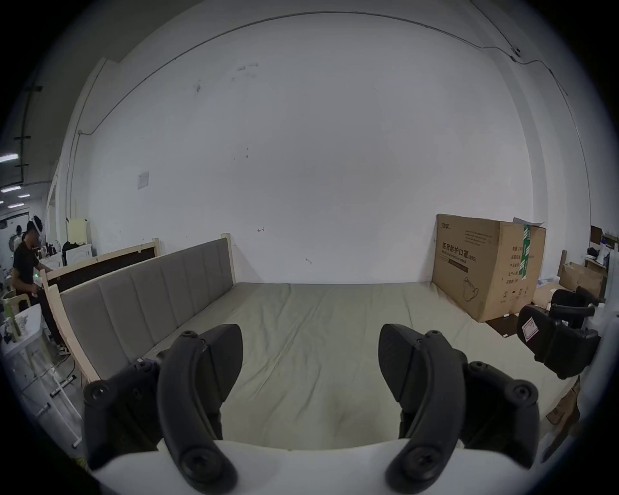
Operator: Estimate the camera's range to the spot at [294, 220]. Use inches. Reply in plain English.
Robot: From the lens, the spot at [294, 220] is about 47.7 inches away.
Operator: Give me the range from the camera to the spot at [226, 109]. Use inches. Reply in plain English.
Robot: The camera depth at the spot at [226, 109] is 42.6 inches.
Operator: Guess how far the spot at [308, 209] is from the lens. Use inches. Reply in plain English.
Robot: The distance from the camera to the spot at [308, 209] comes out to 46.8 inches.
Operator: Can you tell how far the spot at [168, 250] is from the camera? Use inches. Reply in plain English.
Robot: The camera sees the spot at [168, 250] at a depth of 54.1 inches.
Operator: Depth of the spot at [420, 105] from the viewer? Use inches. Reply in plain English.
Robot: The camera depth at the spot at [420, 105] is 36.3 inches.
